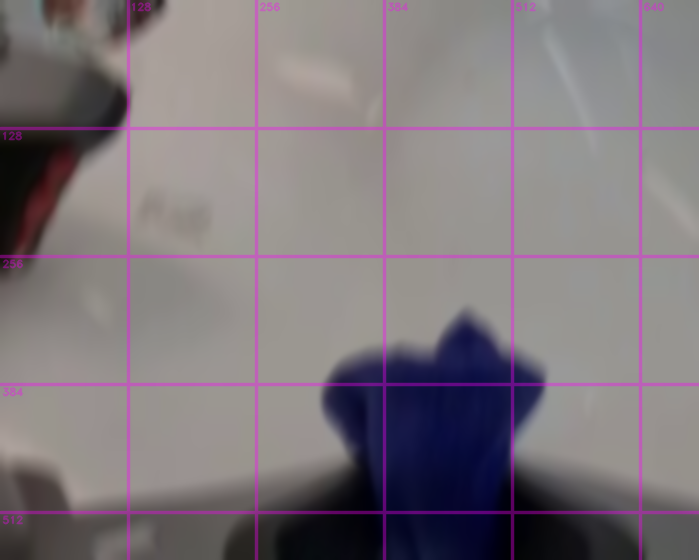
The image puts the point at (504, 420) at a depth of 6.6 cm.
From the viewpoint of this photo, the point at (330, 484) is 7.6 cm away.
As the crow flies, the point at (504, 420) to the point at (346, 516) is 5.9 cm.
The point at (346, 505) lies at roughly 7.2 cm from the camera.
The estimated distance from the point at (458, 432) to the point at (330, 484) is 4.4 cm.
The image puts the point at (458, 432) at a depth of 6.7 cm.
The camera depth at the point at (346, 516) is 7.1 cm.
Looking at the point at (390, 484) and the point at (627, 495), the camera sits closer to the point at (627, 495).
